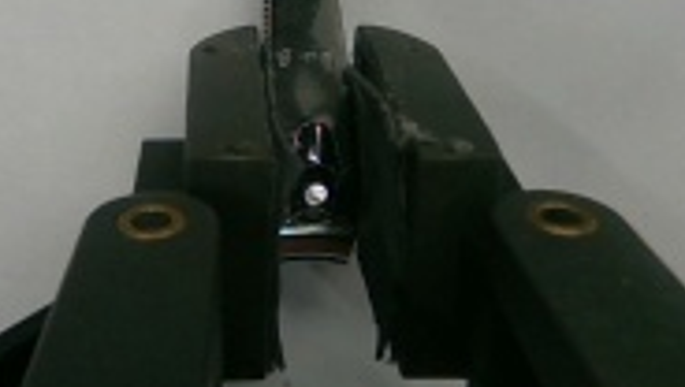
Relative to point x=247, y=221, how far back does point x=675, y=132 sit? Reply in plain English. -> Depth difference is 40 mm.
Relative to point x=448, y=336, how far back does point x=13, y=310 sit? Reply in plain English. -> Depth difference is 25 mm.
Relative to point x=147, y=269, how far back does point x=504, y=113 sit? Reply in plain English. -> Depth difference is 52 mm.
Let me know the depth of point x=411, y=57. Reply in plain English. -> Depth: 97 mm.
